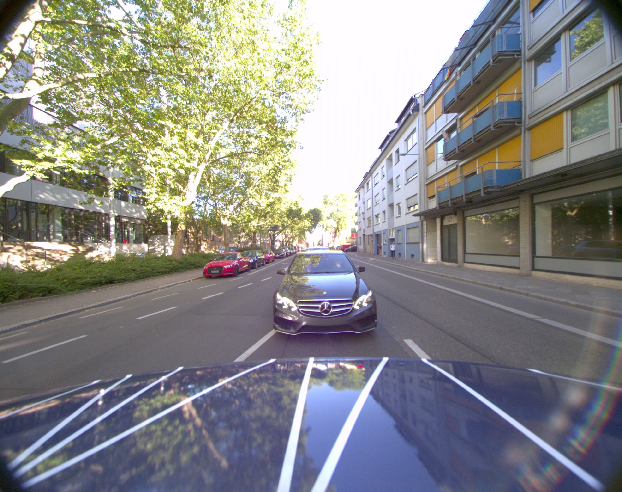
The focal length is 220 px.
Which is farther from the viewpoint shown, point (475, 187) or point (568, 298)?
point (475, 187)

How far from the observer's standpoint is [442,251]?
588 inches

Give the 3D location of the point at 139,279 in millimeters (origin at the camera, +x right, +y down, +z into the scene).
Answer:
(-8506, 1527, 10768)

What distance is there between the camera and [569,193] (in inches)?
295

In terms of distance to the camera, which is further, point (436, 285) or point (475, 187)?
point (475, 187)

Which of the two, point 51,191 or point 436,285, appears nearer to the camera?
point 436,285

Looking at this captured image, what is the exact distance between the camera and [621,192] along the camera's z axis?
20.3 ft

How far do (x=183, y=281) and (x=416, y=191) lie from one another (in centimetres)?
1828

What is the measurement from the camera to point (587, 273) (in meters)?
7.05

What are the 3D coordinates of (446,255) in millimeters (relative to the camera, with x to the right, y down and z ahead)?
(8945, 473, 14497)

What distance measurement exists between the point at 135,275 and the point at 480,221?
741 inches

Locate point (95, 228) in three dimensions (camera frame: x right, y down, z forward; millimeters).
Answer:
(-21470, -1944, 21652)

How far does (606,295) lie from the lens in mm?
6352

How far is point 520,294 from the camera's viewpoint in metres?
6.96

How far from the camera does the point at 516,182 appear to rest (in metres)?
9.03

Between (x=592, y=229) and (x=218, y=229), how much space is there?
49.8m

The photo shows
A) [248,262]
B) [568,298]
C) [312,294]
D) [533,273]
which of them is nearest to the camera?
[312,294]

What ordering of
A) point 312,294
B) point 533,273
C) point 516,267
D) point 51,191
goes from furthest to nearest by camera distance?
point 51,191 > point 516,267 > point 533,273 > point 312,294

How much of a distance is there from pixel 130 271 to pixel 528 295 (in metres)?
16.2

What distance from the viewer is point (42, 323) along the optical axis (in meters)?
5.39

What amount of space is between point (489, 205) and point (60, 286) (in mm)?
18493

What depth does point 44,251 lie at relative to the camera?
13.3 m

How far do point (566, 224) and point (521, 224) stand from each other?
276 inches
